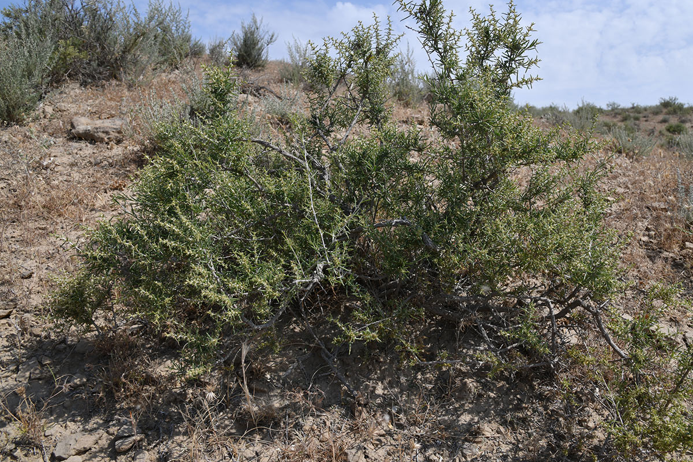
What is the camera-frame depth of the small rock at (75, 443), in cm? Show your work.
Edges: (53, 450), (103, 433)
Physical size across the view ≈ 30.4 cm
Apparent size = sqrt((103 - 53)^2 + (450 - 433)^2) = 53 px
Focal length ≈ 450 px
Depth = focal length * physical size / apparent size = 450 * 30.4 / 53 = 258.1 cm
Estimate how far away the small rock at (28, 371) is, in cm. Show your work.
Edges: (16, 378), (41, 370)
Physical size across the view ≈ 17.2 cm
Apparent size = sqrt((41 - 16)^2 + (378 - 370)^2) = 26 px
Depth = focal length * physical size / apparent size = 450 * 17.2 / 26 = 297.7 cm
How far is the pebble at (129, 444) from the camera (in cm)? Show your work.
Edges: (114, 447), (144, 437)
Physical size across the view ≈ 18.4 cm
Apparent size = sqrt((144 - 114)^2 + (447 - 437)^2) = 32 px
Depth = focal length * physical size / apparent size = 450 * 18.4 / 32 = 258.8 cm
